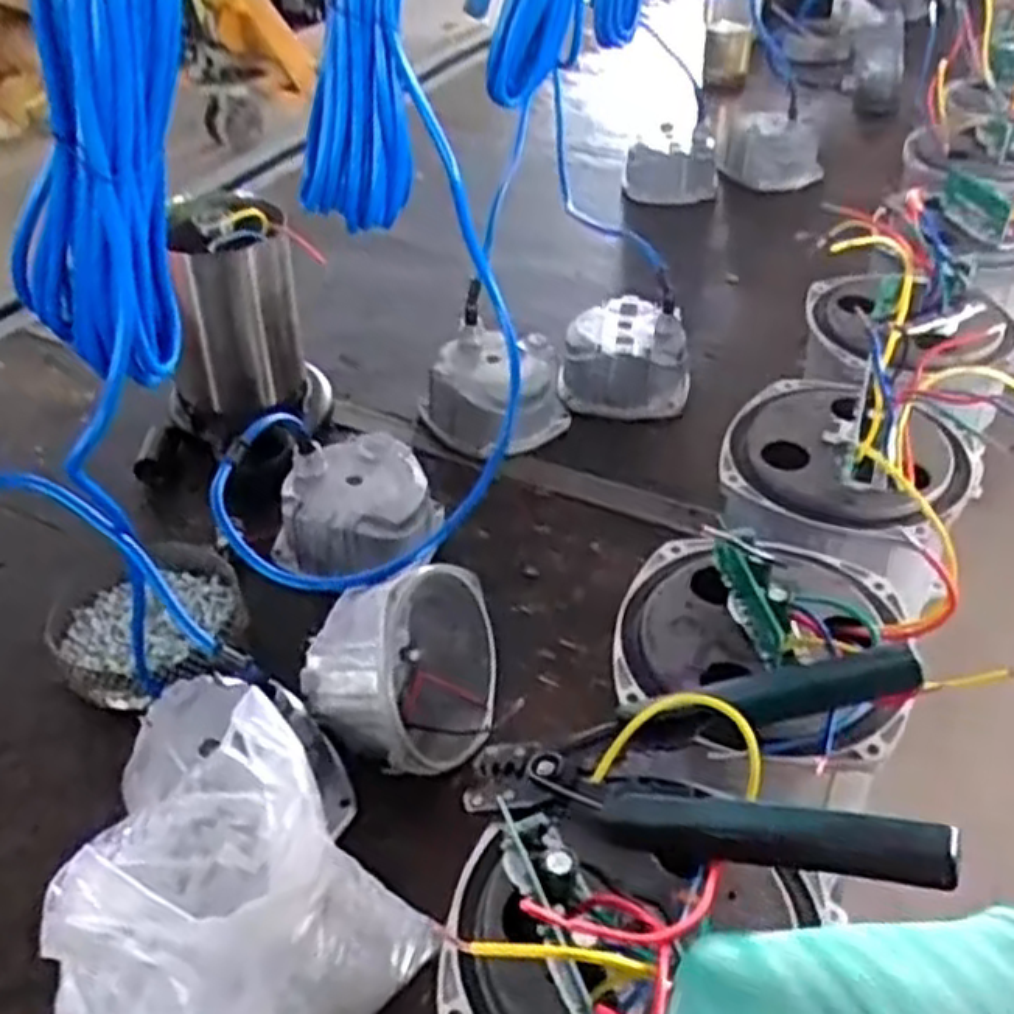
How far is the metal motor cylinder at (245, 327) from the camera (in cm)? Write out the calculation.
Endpoints: (214, 190), (242, 430)
Real size ≈ 22.5 cm
Apparent size = √((242 - 214)² + (430 - 190)²) = 242 px
Focal length ≈ 1010 px
Depth = focal length × real size / apparent size = 1010 × 22.5 / 242 = 93.9 cm
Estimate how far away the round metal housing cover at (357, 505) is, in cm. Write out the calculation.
Endpoints: (280, 508), (443, 509)
Real size ≈ 13.5 cm
Apparent size = √((443 - 280)² + (509 - 508)²) = 163 px
Depth = focal length × real size / apparent size = 1010 × 13.5 / 163 = 83.7 cm
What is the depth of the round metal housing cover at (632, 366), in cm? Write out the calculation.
Endpoints: (560, 361), (689, 361)
Real size ≈ 12.9 cm
Apparent size = 689 - 560 = 129 px
Depth = focal length × real size / apparent size = 1010 × 12.9 / 129 = 101.0 cm
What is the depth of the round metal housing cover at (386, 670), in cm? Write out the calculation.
Endpoints: (421, 565), (421, 776)
Real size ≈ 14.2 cm
Apparent size = 776 - 565 = 211 px
Depth = focal length × real size / apparent size = 1010 × 14.2 / 211 = 68.0 cm
